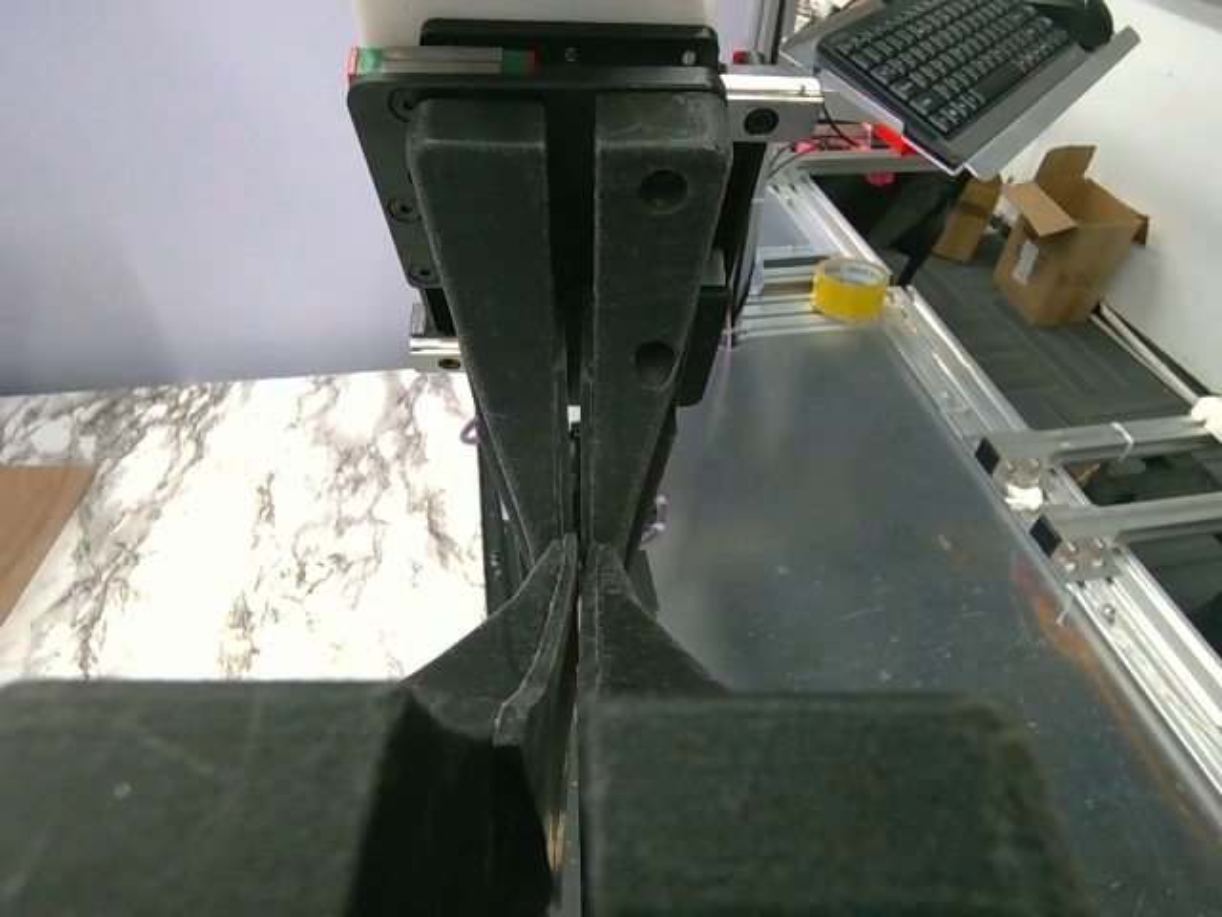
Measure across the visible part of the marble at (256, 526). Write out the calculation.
Physical span ≈ 37.8 cm
Edges: (65, 529), (477, 523)
Apparent span = √((477 − 65)² + (529 − 523)²) = 412 px
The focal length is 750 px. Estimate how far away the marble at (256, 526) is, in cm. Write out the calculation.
Depth = focal length × physical span / apparent span = 750 × 37.8 / 412 = 68.8 cm
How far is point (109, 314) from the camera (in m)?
0.797
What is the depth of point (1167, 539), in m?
0.733
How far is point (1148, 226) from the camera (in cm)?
230.4
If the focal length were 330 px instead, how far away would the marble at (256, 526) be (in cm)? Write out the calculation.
Depth = focal length × physical span / apparent span = 330 × 37.8 / 412 = 30.3 cm
